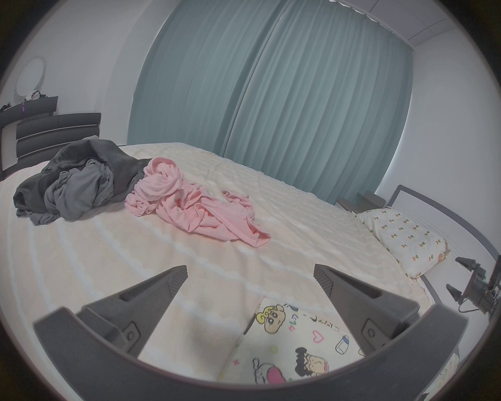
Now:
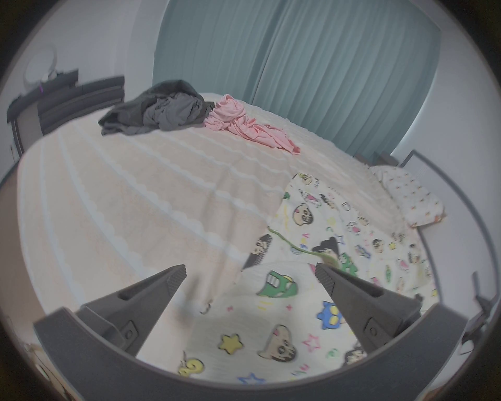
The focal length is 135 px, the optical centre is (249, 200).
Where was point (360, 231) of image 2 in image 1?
hidden
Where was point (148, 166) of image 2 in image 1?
out of view
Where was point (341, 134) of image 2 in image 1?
[321, 180]
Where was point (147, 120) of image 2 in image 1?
[48, 205]
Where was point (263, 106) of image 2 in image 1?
[236, 157]
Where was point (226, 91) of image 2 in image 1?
[198, 139]
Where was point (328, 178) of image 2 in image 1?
[314, 285]
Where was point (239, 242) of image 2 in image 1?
out of view
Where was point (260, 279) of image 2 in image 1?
out of view
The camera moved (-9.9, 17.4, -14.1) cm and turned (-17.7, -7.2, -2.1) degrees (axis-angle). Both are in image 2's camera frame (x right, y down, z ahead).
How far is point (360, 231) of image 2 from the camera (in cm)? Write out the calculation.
Same point in image 1: hidden, so can't triangulate
Depth ≈ 26.4 cm
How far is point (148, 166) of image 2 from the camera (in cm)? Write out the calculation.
Same point in image 1: out of view, so can't triangulate
Depth ≈ 20.9 cm
